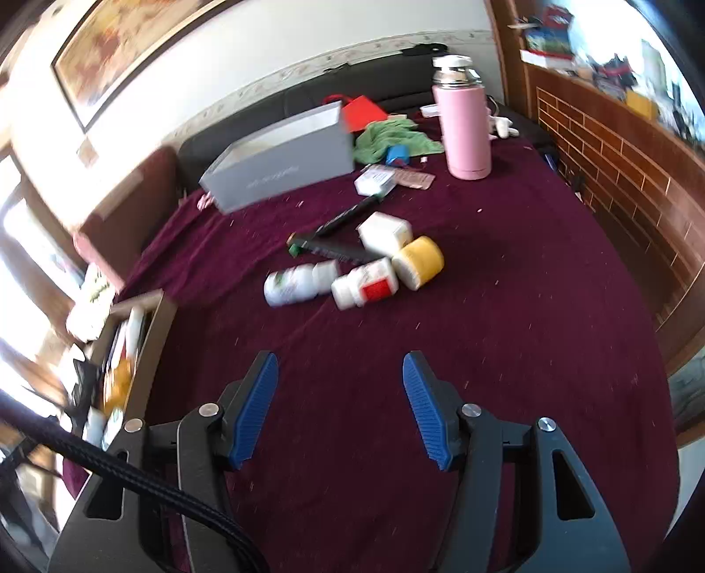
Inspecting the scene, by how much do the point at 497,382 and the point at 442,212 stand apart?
21.3 centimetres

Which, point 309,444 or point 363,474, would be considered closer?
point 363,474

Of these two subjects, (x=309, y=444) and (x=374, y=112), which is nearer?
(x=309, y=444)

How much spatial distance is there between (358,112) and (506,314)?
1129 millimetres

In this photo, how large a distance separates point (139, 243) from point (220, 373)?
1.450 metres

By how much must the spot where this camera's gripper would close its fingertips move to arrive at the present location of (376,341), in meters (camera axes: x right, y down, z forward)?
(0.032, 0.009, 0.105)

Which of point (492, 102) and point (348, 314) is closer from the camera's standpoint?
point (348, 314)

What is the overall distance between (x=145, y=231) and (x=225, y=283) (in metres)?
1.379

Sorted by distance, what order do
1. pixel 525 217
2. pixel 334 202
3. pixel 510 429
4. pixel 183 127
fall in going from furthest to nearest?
pixel 183 127, pixel 334 202, pixel 525 217, pixel 510 429

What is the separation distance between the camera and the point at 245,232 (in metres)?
0.432

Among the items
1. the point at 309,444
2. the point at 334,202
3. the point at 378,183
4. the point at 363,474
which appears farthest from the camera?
the point at 334,202

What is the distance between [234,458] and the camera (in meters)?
0.061

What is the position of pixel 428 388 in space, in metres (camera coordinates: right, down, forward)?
(0.032, 0.035, 0.088)

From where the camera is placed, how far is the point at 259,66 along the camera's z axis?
1134mm

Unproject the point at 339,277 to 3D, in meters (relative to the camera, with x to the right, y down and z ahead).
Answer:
(0.001, -0.012, 0.267)

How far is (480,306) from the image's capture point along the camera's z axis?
0.218m

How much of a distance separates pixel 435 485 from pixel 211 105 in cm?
195.1

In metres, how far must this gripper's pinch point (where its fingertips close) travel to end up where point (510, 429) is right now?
0.084

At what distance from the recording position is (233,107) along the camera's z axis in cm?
132.5

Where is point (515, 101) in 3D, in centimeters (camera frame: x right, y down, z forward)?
(91.4, -97.0, 92.0)

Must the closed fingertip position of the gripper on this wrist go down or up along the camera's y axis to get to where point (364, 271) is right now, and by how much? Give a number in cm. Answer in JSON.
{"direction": "up", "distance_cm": 5.3}

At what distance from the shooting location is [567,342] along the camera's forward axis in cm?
16.5

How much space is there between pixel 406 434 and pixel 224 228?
0.449 meters

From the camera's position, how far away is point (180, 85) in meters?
1.145

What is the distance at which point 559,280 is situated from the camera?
0.198 meters

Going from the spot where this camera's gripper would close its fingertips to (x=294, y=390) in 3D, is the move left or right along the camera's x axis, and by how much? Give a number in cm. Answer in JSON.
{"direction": "left", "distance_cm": 4.0}

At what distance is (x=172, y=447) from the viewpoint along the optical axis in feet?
0.197
